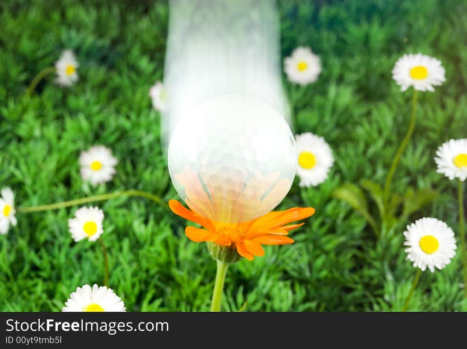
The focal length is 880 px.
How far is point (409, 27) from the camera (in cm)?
50.5
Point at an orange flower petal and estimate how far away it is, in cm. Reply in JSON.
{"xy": [280, 218], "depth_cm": 28.8}
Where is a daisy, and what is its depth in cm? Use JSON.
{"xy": [94, 300], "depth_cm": 31.2}
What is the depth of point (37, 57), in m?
0.475
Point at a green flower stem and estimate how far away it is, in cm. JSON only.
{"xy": [91, 199], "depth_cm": 38.3}
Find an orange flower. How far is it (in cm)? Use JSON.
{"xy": [244, 229], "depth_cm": 28.4}
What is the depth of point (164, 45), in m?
0.489
